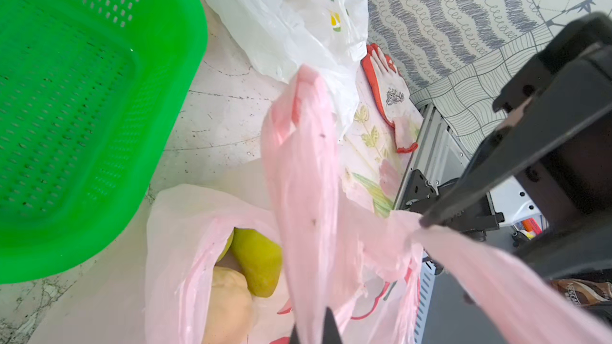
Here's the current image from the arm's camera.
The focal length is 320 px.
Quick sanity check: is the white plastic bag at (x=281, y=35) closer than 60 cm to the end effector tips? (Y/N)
Y.
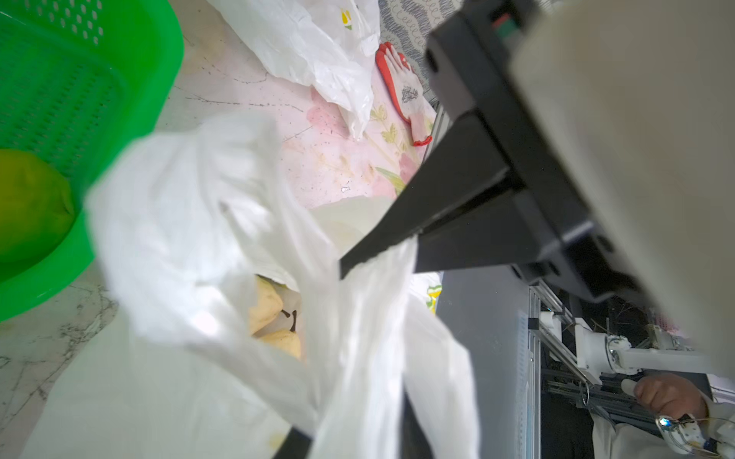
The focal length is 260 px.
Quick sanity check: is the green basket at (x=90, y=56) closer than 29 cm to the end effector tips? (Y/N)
N.
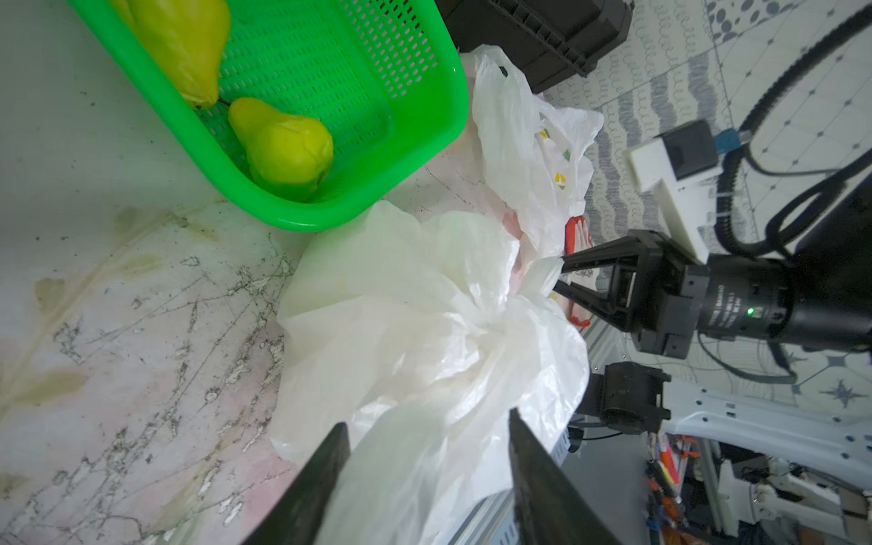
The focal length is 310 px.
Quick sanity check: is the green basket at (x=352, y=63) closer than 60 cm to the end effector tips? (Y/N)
Y.
